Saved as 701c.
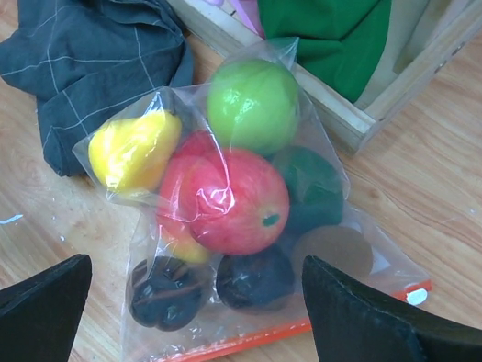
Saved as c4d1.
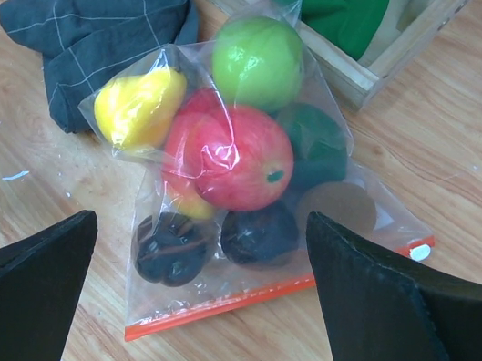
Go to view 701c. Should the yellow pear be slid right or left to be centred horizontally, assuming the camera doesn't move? right
